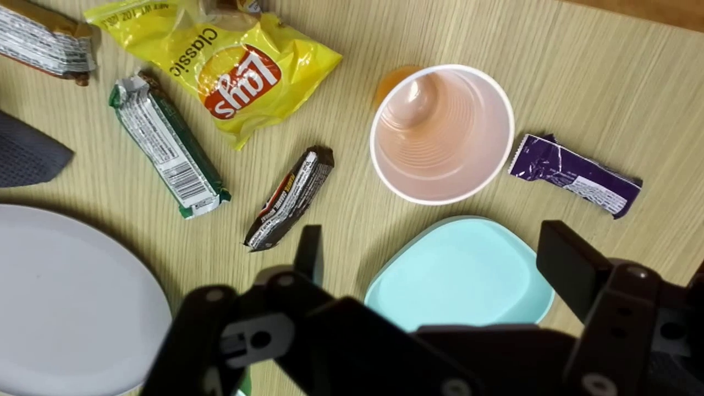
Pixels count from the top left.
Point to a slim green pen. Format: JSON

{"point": null}

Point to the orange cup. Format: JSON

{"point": [440, 138]}

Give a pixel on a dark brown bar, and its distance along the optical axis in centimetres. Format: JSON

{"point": [289, 199], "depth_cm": 36.4}

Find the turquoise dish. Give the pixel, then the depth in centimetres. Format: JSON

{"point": [456, 275], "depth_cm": 44.4}

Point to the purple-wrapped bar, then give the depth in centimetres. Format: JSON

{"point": [577, 173], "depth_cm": 37.1}

